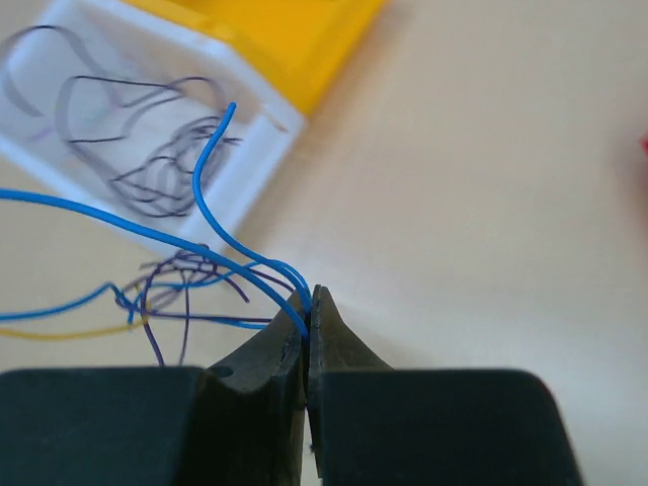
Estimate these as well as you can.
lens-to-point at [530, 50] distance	27.2 centimeters
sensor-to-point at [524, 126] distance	25.7 centimeters
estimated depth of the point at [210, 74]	25.1 centimeters
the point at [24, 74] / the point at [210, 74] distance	13.9 centimeters
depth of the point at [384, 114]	28.0 centimeters
